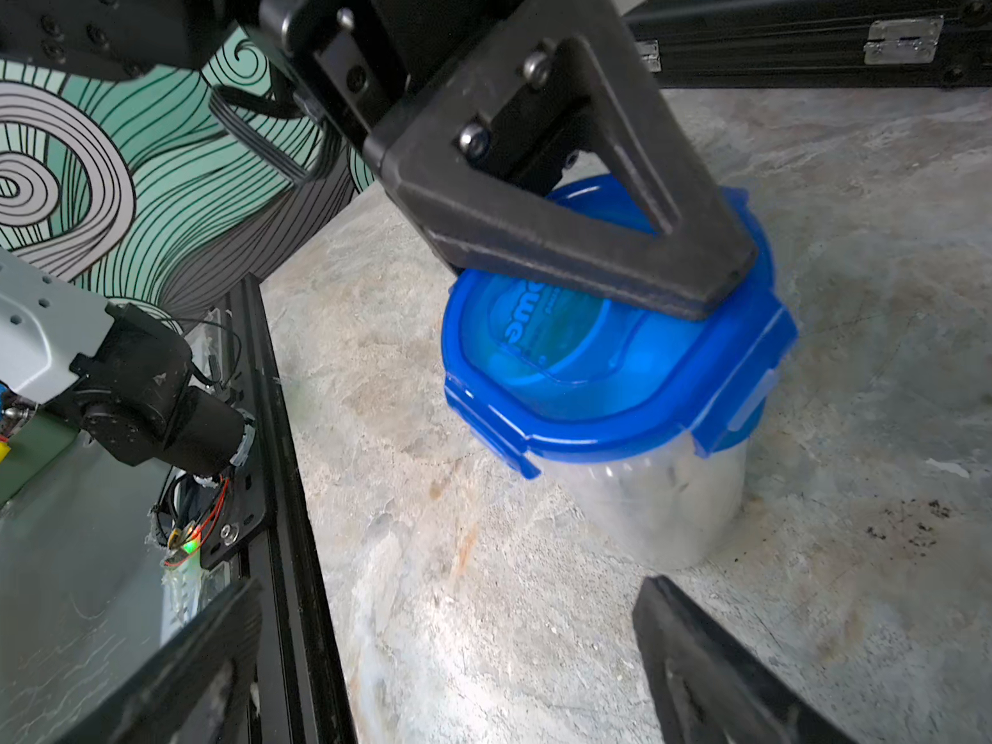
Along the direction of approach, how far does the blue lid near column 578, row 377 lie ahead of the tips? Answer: Approximately 3.6 cm.
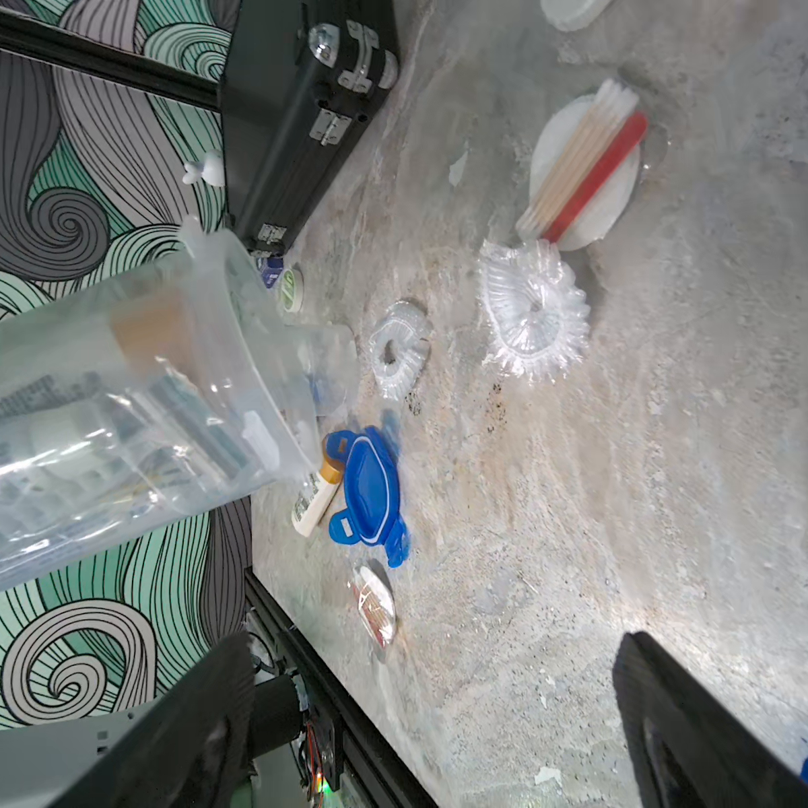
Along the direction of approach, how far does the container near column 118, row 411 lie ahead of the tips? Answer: Approximately 4.7 cm.
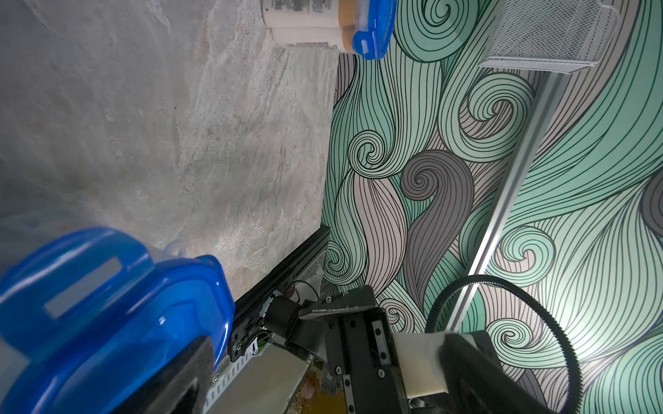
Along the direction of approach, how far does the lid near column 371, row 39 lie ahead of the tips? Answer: Approximately 23.4 cm.
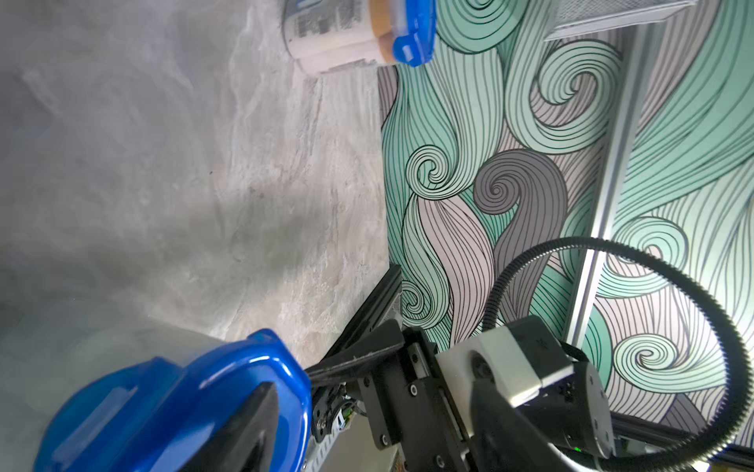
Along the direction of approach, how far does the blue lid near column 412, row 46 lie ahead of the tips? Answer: Approximately 22.7 cm.
